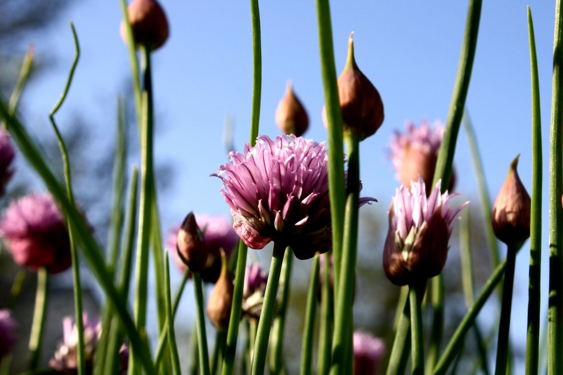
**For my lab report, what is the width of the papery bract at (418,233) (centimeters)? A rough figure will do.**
Somewhere near 1 centimeter.

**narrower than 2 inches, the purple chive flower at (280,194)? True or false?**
true

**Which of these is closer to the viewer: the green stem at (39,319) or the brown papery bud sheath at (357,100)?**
The brown papery bud sheath, I think.

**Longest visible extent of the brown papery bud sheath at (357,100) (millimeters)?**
Roughly 20 millimeters.

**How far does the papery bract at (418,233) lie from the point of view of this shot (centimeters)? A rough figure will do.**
Close to 16 centimeters.

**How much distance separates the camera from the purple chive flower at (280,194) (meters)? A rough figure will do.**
That's 0.16 meters.

